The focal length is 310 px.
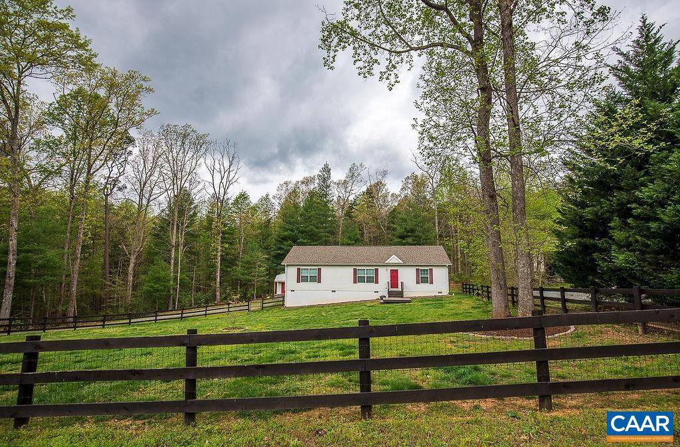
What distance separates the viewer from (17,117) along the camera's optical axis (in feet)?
55.8

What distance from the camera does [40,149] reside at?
2125cm

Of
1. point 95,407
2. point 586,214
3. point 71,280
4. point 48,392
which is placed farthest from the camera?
point 71,280

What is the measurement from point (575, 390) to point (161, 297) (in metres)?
33.9

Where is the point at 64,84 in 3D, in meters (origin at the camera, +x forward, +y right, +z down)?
(20.53, -18.37, -9.24)

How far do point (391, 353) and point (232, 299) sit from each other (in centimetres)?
3008

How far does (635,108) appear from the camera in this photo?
8211mm

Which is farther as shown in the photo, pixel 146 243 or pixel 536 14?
pixel 146 243

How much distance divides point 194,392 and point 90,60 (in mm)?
23015

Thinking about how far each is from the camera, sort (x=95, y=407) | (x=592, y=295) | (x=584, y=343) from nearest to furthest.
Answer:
(x=95, y=407), (x=584, y=343), (x=592, y=295)

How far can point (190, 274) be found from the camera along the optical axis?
3450cm

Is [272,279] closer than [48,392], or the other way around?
[48,392]

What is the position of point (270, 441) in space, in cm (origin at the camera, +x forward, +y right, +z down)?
(345, -78, 244)

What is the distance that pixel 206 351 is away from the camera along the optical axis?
848 cm

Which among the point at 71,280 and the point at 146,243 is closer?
the point at 71,280

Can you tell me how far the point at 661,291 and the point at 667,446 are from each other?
6019 mm

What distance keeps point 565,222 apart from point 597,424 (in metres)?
10.4

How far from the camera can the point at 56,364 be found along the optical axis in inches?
302

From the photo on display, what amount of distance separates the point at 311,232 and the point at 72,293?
22158mm

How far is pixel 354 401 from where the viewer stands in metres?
3.89

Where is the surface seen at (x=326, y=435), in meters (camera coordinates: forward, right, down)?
(3.55, -0.16, 2.44)

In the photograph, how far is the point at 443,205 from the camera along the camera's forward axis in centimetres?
1064

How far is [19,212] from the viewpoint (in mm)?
20219
